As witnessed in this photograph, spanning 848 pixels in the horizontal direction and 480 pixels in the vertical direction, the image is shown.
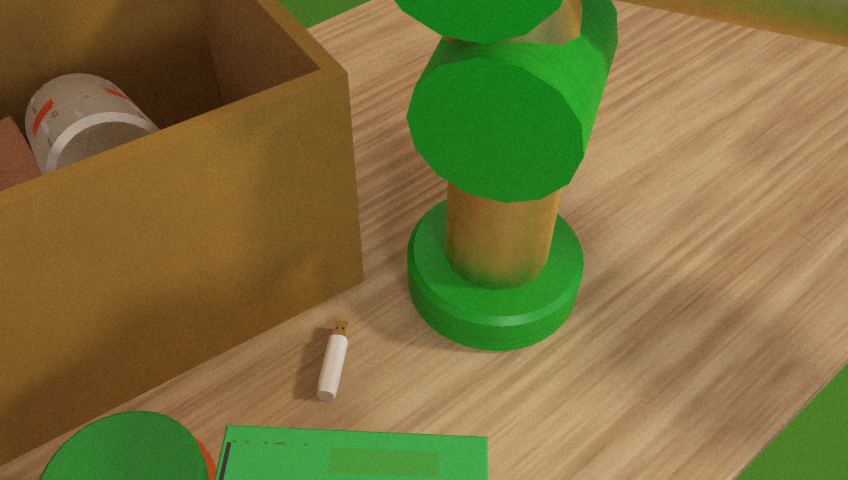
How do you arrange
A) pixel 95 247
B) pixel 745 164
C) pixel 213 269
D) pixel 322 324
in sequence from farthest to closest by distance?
pixel 745 164
pixel 322 324
pixel 213 269
pixel 95 247

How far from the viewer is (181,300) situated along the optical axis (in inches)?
16.74

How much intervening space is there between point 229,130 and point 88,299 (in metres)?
0.112

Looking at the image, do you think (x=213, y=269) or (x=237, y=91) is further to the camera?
(x=237, y=91)

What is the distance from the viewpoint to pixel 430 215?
1.662ft

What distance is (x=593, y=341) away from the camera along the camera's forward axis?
0.486 meters

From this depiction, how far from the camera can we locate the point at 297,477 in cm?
26.4

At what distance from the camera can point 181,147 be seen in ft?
1.172

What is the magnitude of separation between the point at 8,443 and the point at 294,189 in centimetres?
20.7

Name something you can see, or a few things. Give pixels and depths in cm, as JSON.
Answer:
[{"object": "plug", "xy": [333, 362], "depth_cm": 45.9}]

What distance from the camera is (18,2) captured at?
1.514 ft

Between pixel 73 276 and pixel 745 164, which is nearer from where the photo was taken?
pixel 73 276

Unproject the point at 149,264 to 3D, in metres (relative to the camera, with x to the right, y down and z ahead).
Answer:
(-0.139, 0.012, 0.394)

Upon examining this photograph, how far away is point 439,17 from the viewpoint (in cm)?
32.1

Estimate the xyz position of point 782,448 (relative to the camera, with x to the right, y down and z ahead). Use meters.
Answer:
(0.562, 0.327, 1.219)

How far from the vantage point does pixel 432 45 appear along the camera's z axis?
68.6 cm

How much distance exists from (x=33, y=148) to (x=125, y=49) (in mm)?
111

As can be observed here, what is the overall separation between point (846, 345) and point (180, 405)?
409 mm
